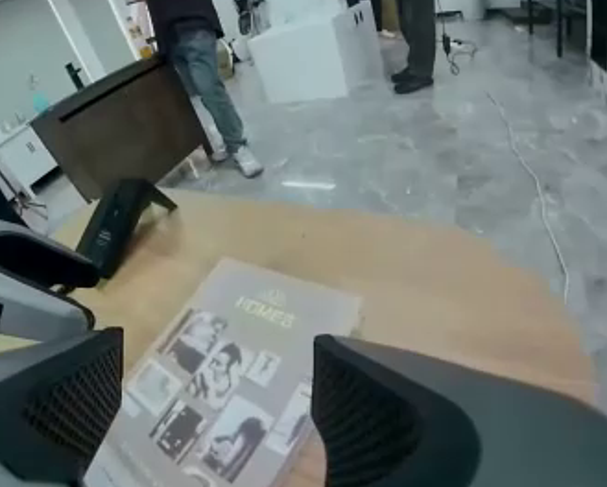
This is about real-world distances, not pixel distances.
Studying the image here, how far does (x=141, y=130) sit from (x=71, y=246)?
38.72 inches

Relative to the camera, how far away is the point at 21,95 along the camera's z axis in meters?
2.016

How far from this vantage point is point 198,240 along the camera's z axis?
0.423 meters

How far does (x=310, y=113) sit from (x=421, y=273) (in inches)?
70.30

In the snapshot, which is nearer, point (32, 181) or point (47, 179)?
point (32, 181)

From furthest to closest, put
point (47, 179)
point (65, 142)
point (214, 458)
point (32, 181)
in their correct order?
point (47, 179), point (32, 181), point (65, 142), point (214, 458)

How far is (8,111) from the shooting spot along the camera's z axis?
6.324 ft

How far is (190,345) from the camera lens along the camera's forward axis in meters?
0.251

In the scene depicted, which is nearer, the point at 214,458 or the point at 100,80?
the point at 214,458

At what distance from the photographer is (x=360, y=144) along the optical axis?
139.6cm

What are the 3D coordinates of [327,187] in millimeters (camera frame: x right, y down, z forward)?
(108, -240, 1215)

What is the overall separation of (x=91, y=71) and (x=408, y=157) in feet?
14.332

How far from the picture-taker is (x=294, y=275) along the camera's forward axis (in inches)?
13.40

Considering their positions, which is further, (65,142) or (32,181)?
(32,181)

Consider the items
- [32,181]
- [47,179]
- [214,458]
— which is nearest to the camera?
[214,458]

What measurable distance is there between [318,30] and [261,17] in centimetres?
378.5

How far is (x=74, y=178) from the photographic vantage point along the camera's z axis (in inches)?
45.30

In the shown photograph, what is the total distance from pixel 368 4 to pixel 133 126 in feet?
8.803

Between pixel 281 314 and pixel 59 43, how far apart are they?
4.733 meters

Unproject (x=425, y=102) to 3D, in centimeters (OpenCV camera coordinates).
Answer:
(78.1, -81.9, 158.7)

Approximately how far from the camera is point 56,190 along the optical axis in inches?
83.61

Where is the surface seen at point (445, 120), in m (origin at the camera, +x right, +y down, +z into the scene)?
(0.777, -0.609, 1.386)

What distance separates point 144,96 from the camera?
1.164 m
